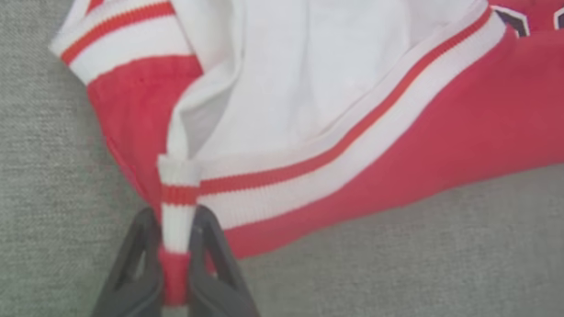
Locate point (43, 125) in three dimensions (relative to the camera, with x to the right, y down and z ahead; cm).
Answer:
(-6.7, -1.0, 11.9)

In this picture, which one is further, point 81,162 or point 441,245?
point 441,245

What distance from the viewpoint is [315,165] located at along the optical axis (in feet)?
0.400

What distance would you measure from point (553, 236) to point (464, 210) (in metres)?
0.043

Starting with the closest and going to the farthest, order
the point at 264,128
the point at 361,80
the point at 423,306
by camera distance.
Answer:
the point at 264,128
the point at 361,80
the point at 423,306

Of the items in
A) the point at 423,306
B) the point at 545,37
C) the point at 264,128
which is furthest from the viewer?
the point at 545,37

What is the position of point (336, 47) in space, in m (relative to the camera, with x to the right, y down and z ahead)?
(0.015, -0.031, 0.135)

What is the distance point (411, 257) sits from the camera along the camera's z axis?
16.2cm

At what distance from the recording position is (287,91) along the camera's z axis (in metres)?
0.117

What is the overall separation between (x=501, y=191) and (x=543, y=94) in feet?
0.145

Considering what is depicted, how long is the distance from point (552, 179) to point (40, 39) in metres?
0.195

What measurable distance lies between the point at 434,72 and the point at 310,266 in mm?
71

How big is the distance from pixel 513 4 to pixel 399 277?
0.427 ft

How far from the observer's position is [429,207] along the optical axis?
0.169 m

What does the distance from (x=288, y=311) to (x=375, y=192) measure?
45mm

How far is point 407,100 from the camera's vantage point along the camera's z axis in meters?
0.144

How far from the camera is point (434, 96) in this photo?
5.98 inches

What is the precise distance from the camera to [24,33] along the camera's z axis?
0.405ft

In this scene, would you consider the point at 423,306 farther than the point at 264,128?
Yes

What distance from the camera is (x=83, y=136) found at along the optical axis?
4.85 inches

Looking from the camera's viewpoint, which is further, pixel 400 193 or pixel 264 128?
pixel 400 193

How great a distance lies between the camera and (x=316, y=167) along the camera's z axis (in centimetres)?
12.2

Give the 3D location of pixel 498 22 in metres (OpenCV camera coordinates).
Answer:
(0.069, -0.044, 0.164)
